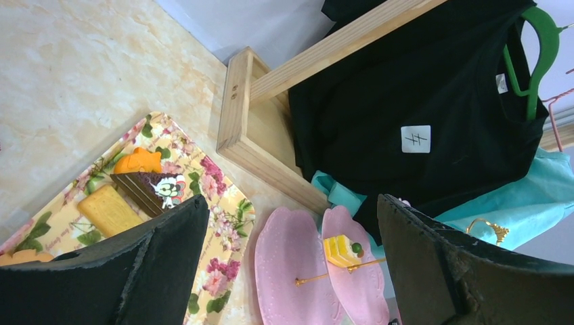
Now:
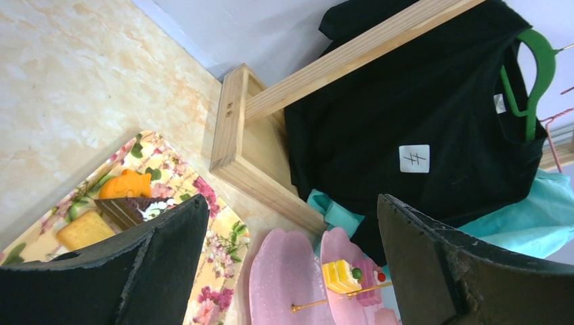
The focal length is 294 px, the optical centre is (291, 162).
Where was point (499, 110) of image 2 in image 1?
[501, 90]
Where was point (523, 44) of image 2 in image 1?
[527, 22]
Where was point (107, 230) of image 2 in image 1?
[122, 203]
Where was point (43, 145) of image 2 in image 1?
[61, 124]
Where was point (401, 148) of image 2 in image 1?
[403, 129]
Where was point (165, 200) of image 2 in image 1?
[175, 176]
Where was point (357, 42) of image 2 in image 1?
[358, 23]
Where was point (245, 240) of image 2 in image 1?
[251, 216]
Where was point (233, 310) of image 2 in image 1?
[239, 281]
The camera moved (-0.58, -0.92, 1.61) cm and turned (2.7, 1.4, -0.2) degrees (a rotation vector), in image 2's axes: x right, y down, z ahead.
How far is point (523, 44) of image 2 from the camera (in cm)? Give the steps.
Same point in image 1: (527, 22)
Lens distortion: small
Corrected for the turn = (527, 22) rotated by (-2.7, -1.4, 0.2) degrees = (511, 42)
Shift in x = 511 - 523 = -12 px
Pixels from centre = 511 - 291 = 220 px
Depth = (focal length · move right - pixels from centre · move ahead) / shift = (294 · (-0.58) - 220 · 1.61) / (-12) = (-170.52 - 354.2) / (-12) = -524.72 / (-12) = 43.7 cm
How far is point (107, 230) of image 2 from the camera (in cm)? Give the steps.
Same point in image 1: (122, 203)
Lens distortion: small
Corrected for the turn = (122, 203) rotated by (-2.7, -1.4, 0.2) degrees = (111, 217)
Shift in y = 217 - 230 = -13 px
Pixels from centre = 217 - 162 = 55 px
Depth = (focal length · move down - pixels from centre · move ahead) / shift = (294 · (-0.92) - 55 · 1.61) / (-13) = (-270.48 - 88.55) / (-13) = -359.03 / (-13) = 27.6 cm
